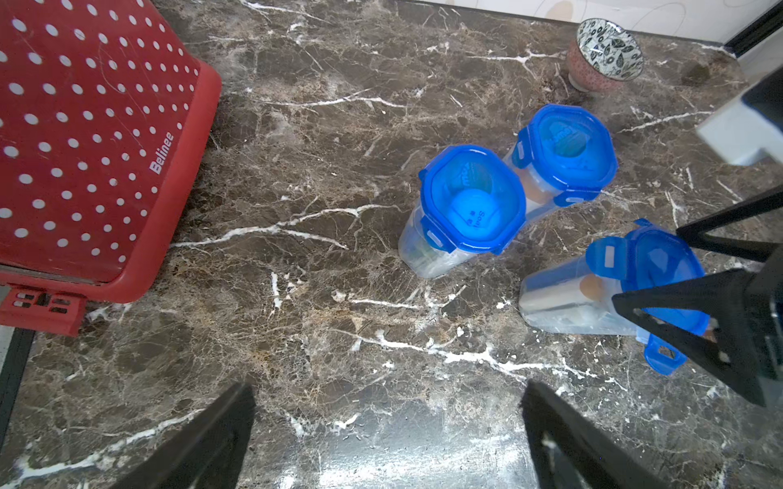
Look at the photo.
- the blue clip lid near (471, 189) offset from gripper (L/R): 7 cm right
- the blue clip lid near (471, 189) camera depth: 21 cm
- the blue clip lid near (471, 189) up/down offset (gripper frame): 3 cm up
